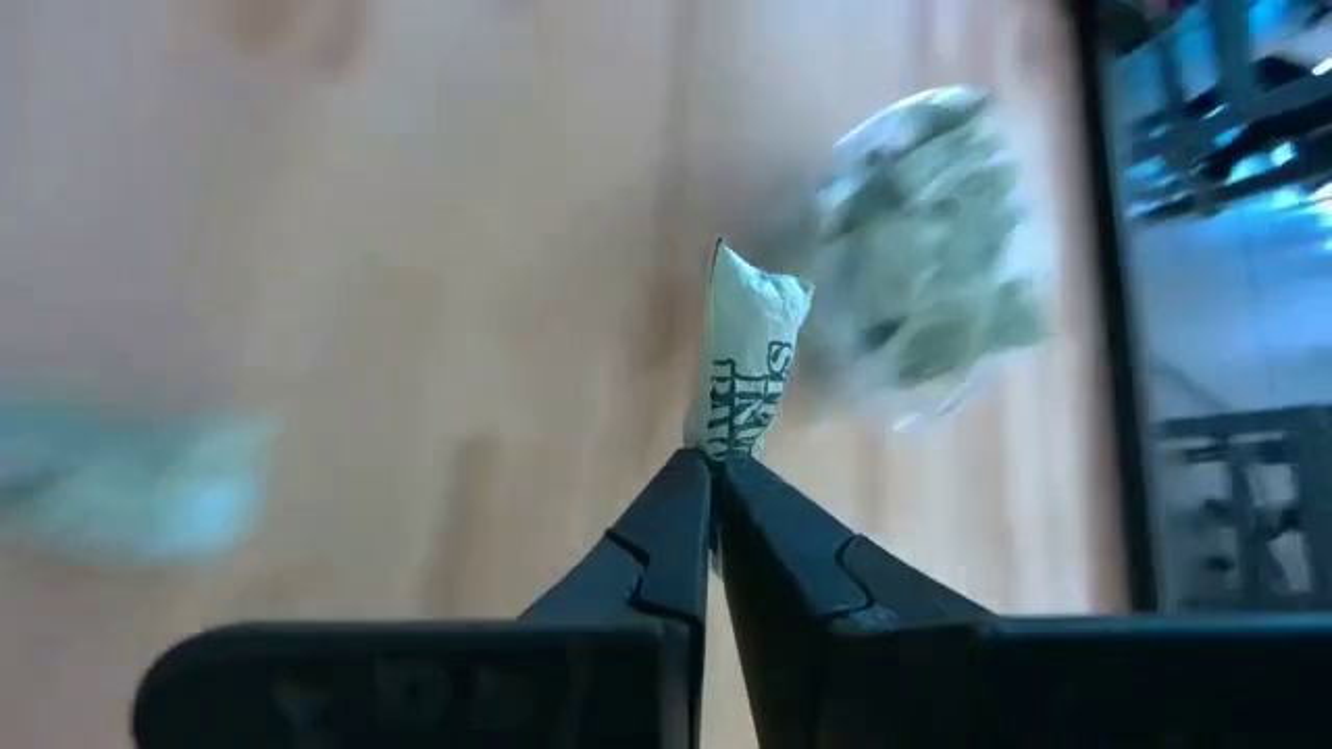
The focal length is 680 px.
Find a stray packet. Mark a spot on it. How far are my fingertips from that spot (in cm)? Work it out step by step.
Where the fingertips would meet: at (726, 489), depth ≈ 10.9 cm
Stray packet: at (760, 300), depth ≈ 11.0 cm
Ahead = object depth - fingertip depth = 11.0 - 10.9 = 0.1 cm
Right of the fingertips ≈ 0.6 cm
Down from the fingertips ≈ -3.0 cm
Total distance = sqrt(ahead^2 + right^2 + down^2) = sqrt(0.1^2 + 0.6^2 + (-3.0)^2) = 3.1 cm
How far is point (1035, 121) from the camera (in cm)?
41.8
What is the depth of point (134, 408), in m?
0.128
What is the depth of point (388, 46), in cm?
17.2
